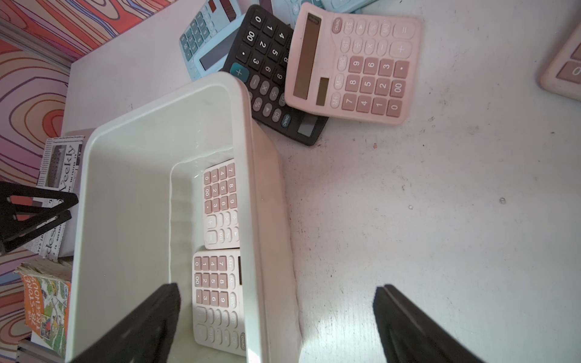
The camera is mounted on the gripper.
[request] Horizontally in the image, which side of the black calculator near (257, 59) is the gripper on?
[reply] Right
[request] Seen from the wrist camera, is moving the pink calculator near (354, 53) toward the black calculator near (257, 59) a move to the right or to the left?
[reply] Left
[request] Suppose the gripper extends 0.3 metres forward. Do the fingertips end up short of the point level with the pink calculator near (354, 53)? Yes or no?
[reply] No
